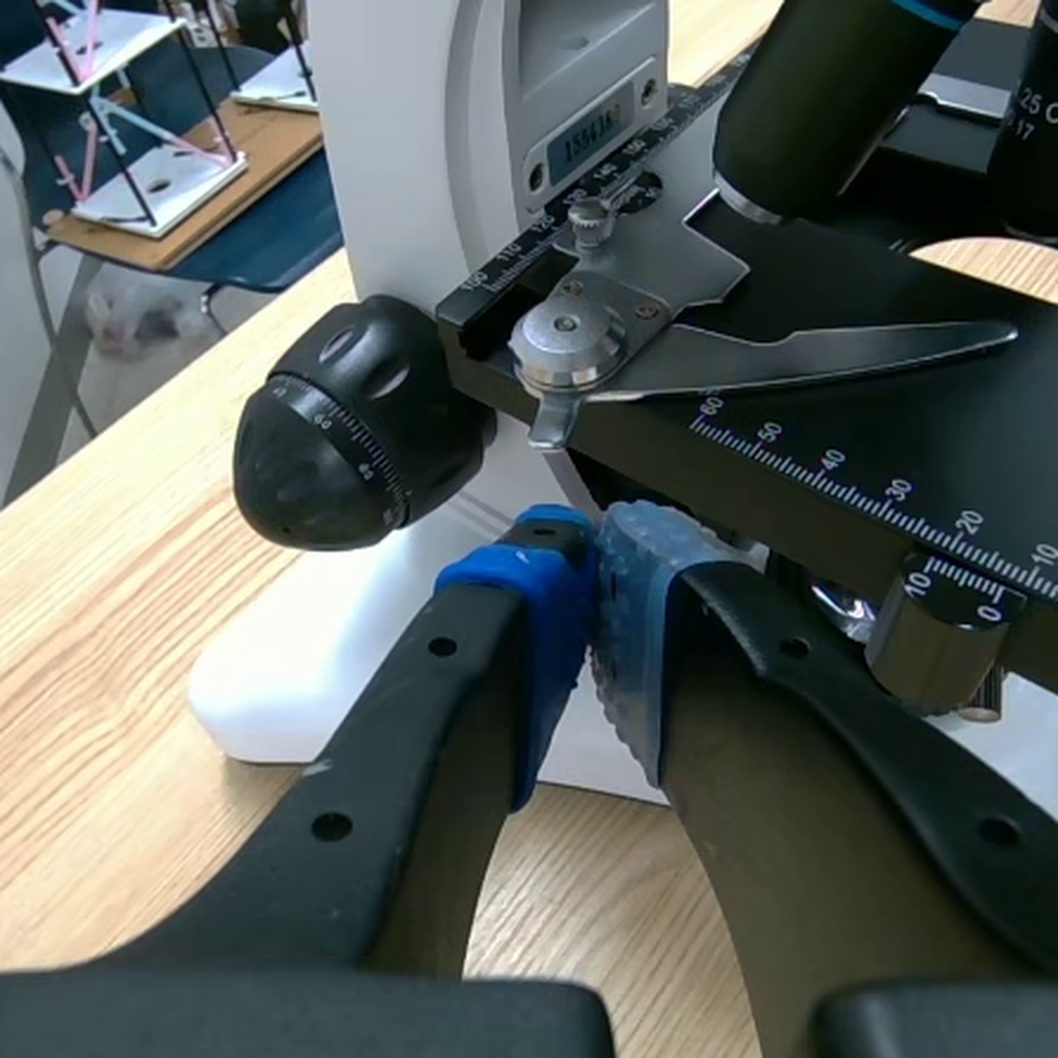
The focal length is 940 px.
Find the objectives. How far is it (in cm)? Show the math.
Position in the image: (822, 91)
Opposite edges: (765, 33), (892, 125)
Size in pixels = sqrt((892 - 765)^2 + (125 - 33)^2) = 157 px
Actual size ≈ 2.1 cm
Depth = focal length * actual size / size in pixels = 940 * 2.1 / 157 = 12.6 cm
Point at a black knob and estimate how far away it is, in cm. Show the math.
Position in the image: (337, 429)
Opposite edges: (291, 346), (406, 523)
Size in pixels = sqrt((406 - 291)^2 + (523 - 346)^2) = 211 px
Actual size ≈ 4.9 cm
Depth = focal length * actual size / size in pixels = 940 * 4.9 / 211 = 21.8 cm
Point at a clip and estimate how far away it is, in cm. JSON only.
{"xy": [813, 356], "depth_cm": 14.3}
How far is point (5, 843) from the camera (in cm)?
31.3
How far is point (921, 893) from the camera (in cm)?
6.6
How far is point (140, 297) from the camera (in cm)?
161.1
